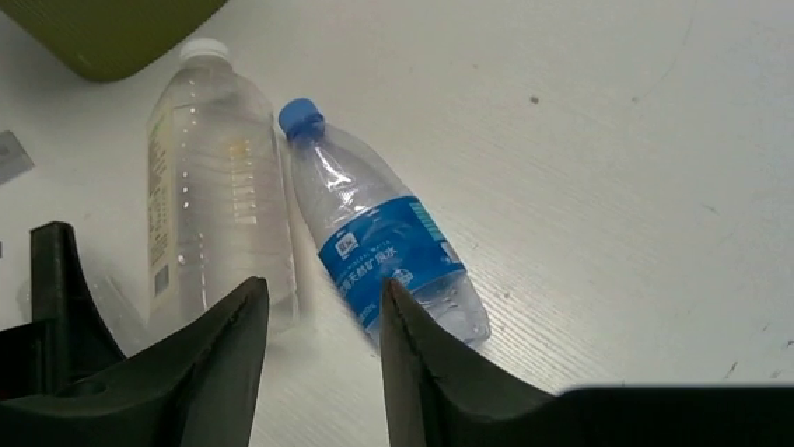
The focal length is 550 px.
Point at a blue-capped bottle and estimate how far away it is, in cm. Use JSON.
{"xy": [375, 234], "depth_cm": 35.8}
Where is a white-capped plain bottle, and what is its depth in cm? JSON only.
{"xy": [220, 220], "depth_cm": 34.6}
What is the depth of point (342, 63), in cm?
46.7
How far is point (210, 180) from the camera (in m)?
0.356
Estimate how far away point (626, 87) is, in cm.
41.7
